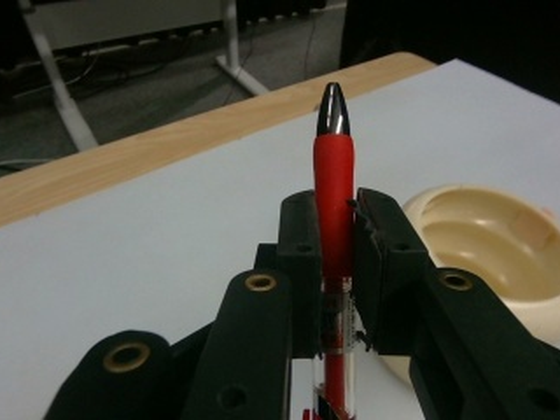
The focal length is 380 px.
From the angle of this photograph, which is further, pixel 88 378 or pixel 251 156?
pixel 251 156

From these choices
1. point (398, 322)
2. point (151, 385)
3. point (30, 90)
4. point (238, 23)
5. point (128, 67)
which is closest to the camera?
point (151, 385)

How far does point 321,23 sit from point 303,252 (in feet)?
8.749

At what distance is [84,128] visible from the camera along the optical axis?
1.476 metres

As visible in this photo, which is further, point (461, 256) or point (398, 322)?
point (461, 256)

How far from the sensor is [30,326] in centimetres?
25.8

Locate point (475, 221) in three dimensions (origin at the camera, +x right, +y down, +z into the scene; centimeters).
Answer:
(12.3, 0.7, 23.3)

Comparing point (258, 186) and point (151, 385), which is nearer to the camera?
point (151, 385)

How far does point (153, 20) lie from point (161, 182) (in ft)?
4.874

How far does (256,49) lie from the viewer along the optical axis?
212.1 centimetres

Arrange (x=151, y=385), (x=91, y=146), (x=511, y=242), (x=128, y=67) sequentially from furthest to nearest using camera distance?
(x=128, y=67) > (x=91, y=146) > (x=511, y=242) > (x=151, y=385)

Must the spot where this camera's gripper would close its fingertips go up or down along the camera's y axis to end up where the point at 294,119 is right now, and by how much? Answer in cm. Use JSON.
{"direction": "up", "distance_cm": 11.4}

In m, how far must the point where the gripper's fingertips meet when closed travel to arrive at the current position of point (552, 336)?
0.130

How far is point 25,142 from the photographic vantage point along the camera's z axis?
1.480 m

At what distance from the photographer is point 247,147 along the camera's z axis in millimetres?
406

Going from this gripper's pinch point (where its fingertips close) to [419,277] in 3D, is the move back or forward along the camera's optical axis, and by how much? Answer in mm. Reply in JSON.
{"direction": "back", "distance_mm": 40}

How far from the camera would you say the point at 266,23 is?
2391 millimetres

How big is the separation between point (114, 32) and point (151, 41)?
1.960 feet

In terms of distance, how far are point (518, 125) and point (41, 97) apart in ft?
6.128

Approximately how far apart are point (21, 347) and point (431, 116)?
1.508 feet

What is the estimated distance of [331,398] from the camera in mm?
93

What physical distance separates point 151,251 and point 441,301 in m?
0.274

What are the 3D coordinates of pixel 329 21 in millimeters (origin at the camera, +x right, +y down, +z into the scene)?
(330, -1235, 2474)

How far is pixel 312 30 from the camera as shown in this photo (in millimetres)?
2349

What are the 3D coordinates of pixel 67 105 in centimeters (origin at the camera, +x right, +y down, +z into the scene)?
(-84.4, -41.5, 154.9)

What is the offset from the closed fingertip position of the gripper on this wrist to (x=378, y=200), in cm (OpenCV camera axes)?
(0.9, -1.0, -1.9)

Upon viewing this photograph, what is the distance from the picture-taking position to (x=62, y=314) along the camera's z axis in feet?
0.869
